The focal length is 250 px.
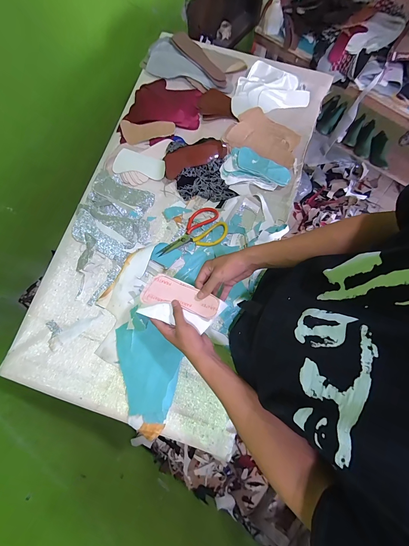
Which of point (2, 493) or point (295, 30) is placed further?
point (295, 30)

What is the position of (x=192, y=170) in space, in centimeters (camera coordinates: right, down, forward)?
(-3.6, -31.2, 74.7)

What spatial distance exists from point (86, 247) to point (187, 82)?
0.628 metres

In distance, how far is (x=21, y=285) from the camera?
1.393 meters

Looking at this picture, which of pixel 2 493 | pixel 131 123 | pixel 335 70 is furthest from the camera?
pixel 335 70

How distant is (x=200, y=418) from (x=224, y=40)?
6.321 ft

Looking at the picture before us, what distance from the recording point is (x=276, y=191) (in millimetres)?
750

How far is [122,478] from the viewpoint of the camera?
0.869 metres

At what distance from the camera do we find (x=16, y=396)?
2.705ft

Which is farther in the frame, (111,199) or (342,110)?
(342,110)

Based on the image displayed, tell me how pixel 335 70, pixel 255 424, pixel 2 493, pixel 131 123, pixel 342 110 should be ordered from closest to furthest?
pixel 255 424
pixel 2 493
pixel 131 123
pixel 335 70
pixel 342 110

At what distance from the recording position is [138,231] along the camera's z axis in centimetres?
70.1

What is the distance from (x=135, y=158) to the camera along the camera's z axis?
738 millimetres

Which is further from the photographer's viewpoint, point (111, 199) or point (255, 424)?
point (111, 199)

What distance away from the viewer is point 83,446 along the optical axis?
34.09 inches

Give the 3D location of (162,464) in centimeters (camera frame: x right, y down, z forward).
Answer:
(-19.0, 86.0, 110.8)

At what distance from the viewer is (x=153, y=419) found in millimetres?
583

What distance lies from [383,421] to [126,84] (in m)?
1.424

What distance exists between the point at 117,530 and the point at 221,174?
1.066 m

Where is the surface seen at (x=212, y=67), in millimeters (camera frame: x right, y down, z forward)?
(26, -677, 814)

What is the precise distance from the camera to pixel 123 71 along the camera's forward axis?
3.495ft

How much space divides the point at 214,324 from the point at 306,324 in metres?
0.380

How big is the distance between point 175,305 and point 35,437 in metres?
0.670
